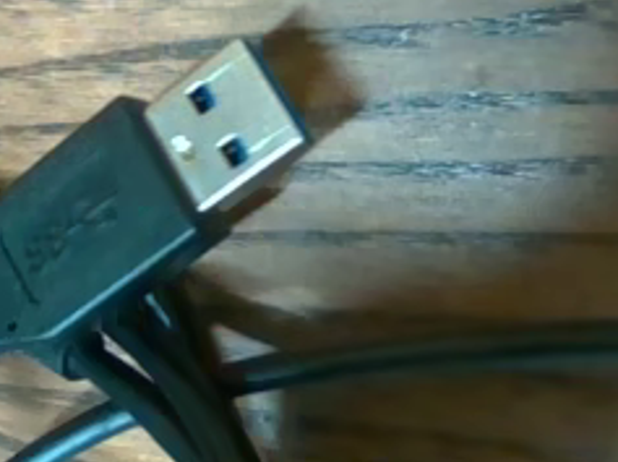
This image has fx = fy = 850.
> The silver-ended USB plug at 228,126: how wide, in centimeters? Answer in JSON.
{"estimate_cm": 1.2}
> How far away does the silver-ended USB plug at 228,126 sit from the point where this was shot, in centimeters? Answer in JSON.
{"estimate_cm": 7.8}
